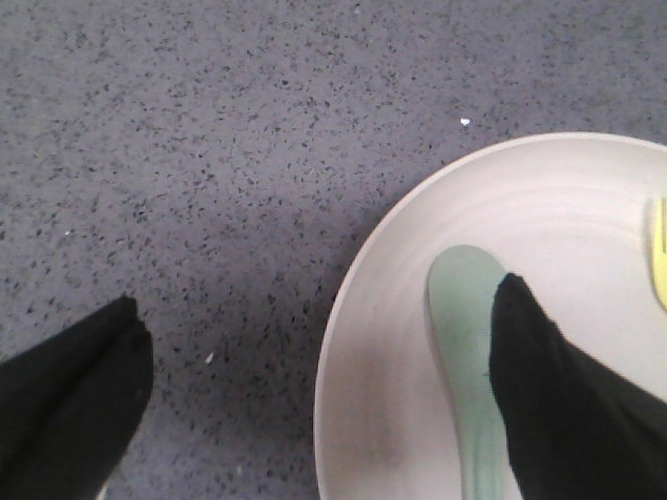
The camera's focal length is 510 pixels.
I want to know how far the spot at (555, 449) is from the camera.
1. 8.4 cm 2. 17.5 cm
1

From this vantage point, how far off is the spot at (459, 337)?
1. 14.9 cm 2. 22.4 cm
2

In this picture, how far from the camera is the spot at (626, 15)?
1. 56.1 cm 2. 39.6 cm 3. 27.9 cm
3

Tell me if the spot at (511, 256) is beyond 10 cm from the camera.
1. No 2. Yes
2

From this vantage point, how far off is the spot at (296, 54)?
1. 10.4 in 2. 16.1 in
1

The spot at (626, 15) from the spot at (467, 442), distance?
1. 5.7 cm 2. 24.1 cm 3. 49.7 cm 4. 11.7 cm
2

